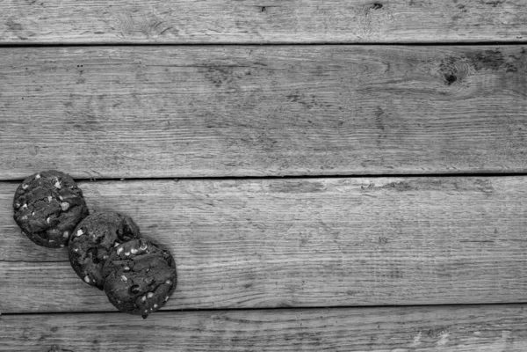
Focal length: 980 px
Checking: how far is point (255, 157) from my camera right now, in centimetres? 94.2
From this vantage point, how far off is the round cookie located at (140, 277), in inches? 35.1
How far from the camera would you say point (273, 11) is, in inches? 37.1
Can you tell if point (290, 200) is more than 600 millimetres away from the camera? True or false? true
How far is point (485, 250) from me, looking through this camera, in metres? 0.949
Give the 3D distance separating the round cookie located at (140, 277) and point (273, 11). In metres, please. 0.283
